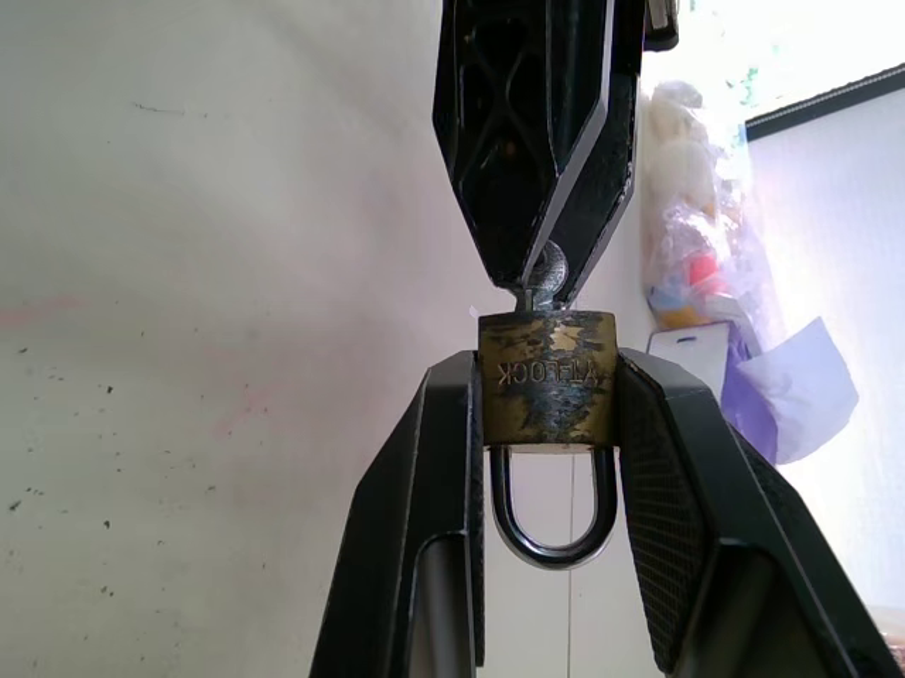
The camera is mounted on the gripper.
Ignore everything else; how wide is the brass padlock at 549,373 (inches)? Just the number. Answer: 0.8
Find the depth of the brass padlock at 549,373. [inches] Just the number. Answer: 3.6
